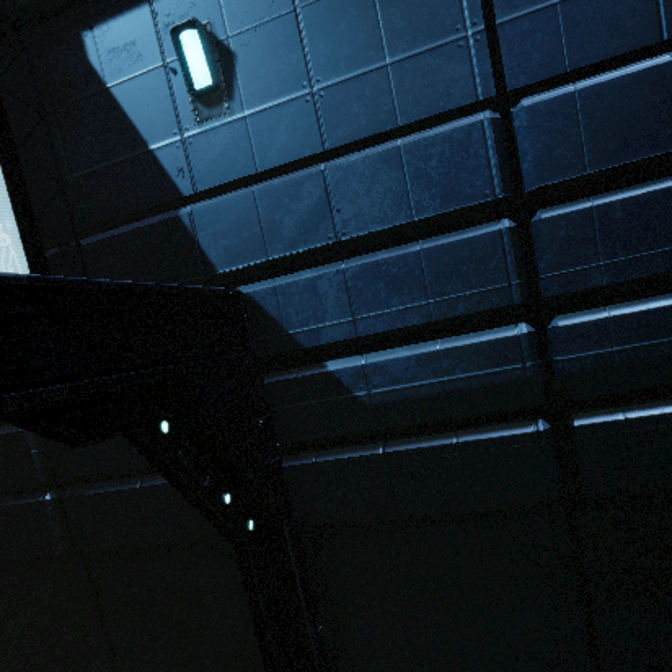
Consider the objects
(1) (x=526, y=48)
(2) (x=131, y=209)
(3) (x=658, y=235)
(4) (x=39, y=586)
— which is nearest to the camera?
(3) (x=658, y=235)

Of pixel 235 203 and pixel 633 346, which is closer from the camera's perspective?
pixel 633 346

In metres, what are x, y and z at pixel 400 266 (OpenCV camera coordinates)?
(0.62, -0.62, 5.05)

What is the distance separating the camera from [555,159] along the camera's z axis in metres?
4.62

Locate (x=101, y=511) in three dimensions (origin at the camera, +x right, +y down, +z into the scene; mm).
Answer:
(-2851, 2173, 6270)

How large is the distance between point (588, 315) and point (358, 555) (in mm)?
3419

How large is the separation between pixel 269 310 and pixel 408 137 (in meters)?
2.10

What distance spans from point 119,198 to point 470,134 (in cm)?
386

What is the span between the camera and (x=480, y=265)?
4.83 metres

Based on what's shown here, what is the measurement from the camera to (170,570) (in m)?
6.29

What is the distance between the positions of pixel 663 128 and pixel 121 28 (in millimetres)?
5395

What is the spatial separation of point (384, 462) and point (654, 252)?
306 centimetres

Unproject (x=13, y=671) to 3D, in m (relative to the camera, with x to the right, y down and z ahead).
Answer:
(-4.66, 4.88, 7.19)

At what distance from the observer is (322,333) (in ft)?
17.4

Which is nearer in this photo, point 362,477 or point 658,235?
point 658,235

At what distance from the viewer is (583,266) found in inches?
180

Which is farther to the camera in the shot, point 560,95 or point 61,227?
point 61,227

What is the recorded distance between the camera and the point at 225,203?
5555 millimetres

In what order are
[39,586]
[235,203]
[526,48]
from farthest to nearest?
[39,586]
[235,203]
[526,48]

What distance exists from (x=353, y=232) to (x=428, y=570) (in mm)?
3588

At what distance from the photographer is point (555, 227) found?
463cm

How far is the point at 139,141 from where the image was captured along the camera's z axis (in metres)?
6.06

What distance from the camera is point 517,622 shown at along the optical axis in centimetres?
505
